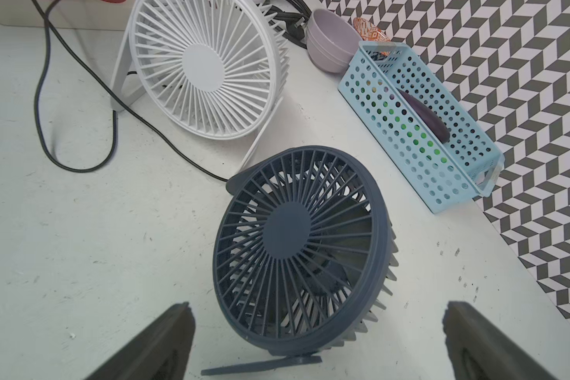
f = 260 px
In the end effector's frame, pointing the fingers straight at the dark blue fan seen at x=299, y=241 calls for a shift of 0.5cm left and 2.7cm down.
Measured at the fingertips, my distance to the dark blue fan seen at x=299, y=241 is 6.8cm.
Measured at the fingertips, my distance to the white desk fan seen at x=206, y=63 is 20.1cm.
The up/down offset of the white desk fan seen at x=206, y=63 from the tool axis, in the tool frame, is 5.7cm up.
